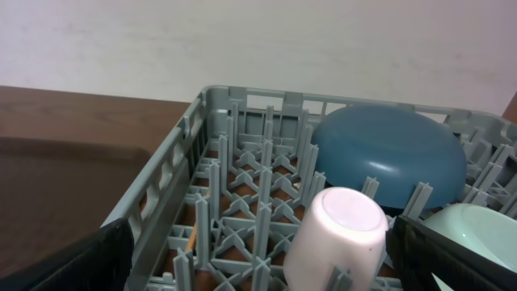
Checking the grey rack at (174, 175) against the mint bowl at (473, 230), the one nearer my gripper is the mint bowl.
Laterally, the pink cup lies away from the gripper tips by 5.7 cm right.
Looking down the gripper's axis, the fingertips are behind the blue bowl at (388, 158) by 18.7 cm.
The forward offset of the pink cup from the gripper's fingertips along the gripper's axis is 6.6 cm.
To be in line with the blue bowl at (388, 158), the fingertips should slide 14.6 cm right.
